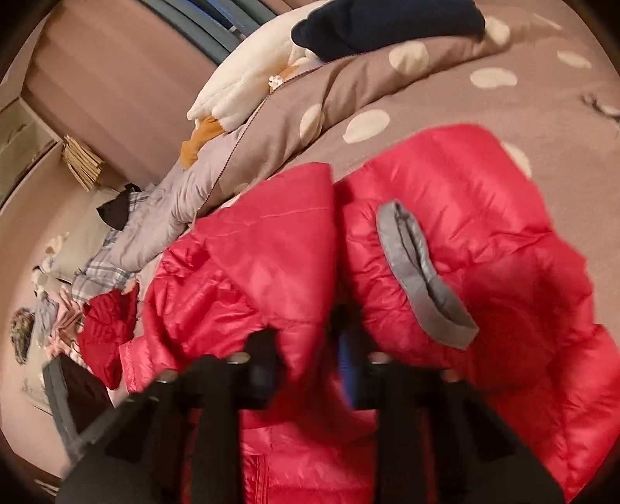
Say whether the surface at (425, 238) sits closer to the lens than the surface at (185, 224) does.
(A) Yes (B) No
A
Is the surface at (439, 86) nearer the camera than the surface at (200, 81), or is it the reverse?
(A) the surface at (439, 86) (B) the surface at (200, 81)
A
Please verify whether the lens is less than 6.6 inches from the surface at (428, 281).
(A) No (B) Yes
B
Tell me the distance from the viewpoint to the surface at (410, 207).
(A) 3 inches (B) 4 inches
B
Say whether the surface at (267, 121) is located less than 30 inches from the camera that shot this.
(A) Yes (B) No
A
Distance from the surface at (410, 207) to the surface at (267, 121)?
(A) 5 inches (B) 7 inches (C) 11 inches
C
